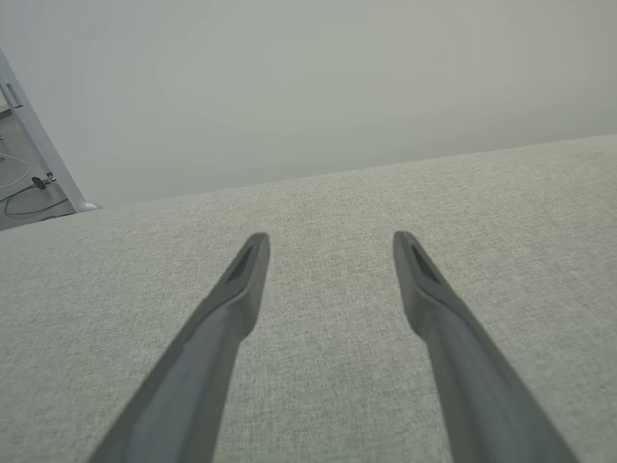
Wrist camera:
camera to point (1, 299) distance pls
Looks like 220 millimetres.

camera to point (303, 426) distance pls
Looks like 133 millimetres.

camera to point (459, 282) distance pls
Looks like 181 millimetres.

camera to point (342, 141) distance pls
Looks like 533 millimetres.

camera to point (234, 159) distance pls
Looks like 542 millimetres.

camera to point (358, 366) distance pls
Looks like 150 millimetres.

